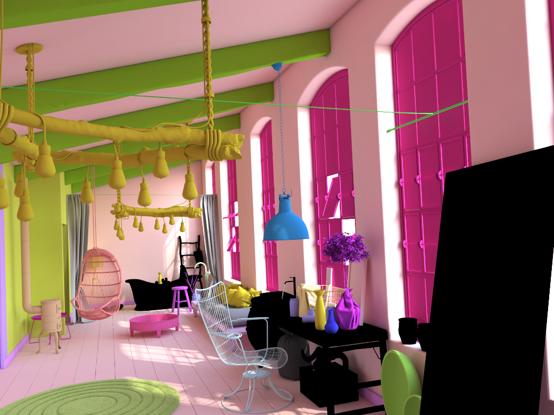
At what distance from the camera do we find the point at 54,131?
8.59 feet

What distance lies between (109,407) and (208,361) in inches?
77.6

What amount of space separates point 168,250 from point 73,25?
9.79m

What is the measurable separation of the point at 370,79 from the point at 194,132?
7.84 feet

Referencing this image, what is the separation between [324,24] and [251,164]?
149 inches

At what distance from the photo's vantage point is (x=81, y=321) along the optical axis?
1028 centimetres

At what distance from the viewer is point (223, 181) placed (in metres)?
11.3

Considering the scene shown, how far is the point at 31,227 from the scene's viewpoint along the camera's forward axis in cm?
897

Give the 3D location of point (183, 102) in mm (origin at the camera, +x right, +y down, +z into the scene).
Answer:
(-1366, -1613, 7021)

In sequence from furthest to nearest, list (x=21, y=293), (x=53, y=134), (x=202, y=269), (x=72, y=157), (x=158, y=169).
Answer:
(x=202, y=269), (x=21, y=293), (x=53, y=134), (x=72, y=157), (x=158, y=169)

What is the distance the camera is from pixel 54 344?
8267 mm

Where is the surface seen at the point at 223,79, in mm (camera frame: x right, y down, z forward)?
(-718, -1806, 6464)

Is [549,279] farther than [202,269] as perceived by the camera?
No

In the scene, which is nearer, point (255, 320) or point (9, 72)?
point (9, 72)

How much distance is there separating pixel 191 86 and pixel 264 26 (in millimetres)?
1820

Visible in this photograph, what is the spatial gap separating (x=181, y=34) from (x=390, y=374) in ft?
11.9

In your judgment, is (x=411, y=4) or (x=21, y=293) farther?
(x=21, y=293)

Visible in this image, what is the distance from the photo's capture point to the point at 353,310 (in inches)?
180

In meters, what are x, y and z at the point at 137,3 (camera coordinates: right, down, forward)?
(-0.86, -1.29, 2.95)

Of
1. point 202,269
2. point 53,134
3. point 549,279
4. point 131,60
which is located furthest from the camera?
point 202,269

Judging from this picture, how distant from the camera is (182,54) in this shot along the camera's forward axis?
16.4 ft

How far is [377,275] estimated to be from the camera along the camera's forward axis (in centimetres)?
475

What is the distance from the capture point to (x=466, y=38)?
350cm
